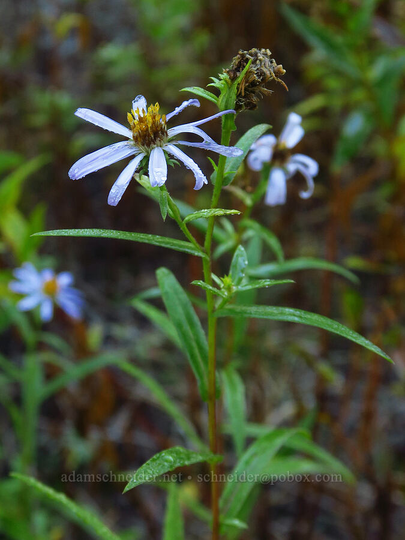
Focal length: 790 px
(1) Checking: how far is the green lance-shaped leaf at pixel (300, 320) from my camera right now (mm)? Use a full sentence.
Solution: The z-distance from the camera to the green lance-shaped leaf at pixel (300, 320) is 181 millimetres.
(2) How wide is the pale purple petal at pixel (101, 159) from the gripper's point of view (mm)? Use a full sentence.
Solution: In reality, the pale purple petal at pixel (101, 159) is 4 millimetres wide.
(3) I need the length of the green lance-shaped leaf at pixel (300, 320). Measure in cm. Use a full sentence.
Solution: The physical length of the green lance-shaped leaf at pixel (300, 320) comes to roughly 4.2 centimetres.
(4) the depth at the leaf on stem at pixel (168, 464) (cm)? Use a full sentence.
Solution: Seen from the camera, the leaf on stem at pixel (168, 464) lies at a depth of 18.1 centimetres.
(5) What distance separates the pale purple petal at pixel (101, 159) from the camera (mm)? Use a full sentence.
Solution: Looking through the camera, the pale purple petal at pixel (101, 159) is about 183 millimetres away.
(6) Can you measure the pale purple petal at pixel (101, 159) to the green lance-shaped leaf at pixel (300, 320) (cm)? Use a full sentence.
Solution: distance from the pale purple petal at pixel (101, 159) to the green lance-shaped leaf at pixel (300, 320) is roughly 5.9 centimetres
